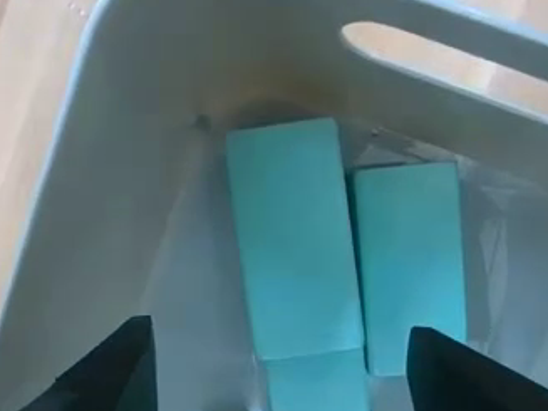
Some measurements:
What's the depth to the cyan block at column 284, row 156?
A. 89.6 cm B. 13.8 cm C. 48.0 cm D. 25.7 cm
B
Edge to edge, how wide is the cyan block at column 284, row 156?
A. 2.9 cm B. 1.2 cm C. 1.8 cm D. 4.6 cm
A
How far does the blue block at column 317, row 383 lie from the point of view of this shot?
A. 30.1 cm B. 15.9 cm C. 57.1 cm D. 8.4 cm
B
